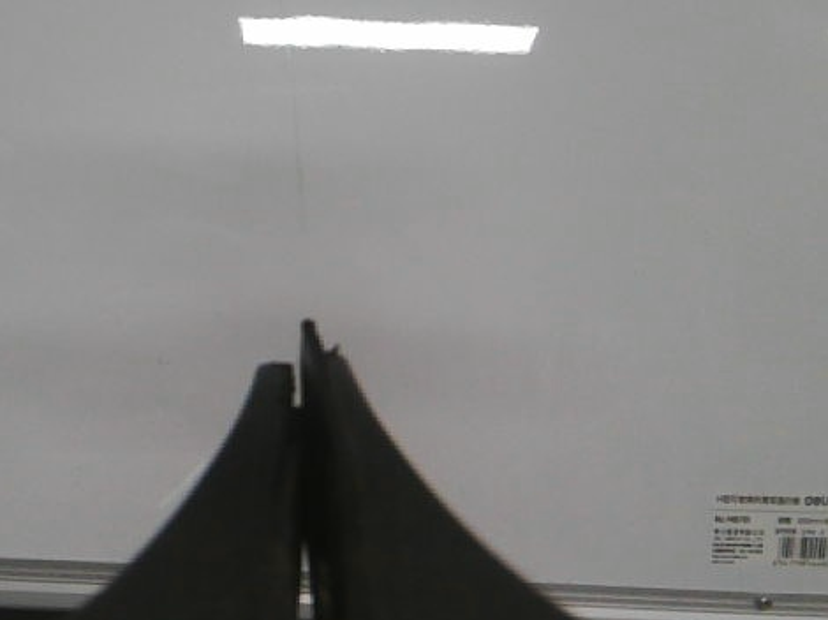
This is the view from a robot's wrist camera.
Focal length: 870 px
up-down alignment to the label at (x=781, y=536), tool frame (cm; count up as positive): -16.8
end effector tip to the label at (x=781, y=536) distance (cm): 29.8
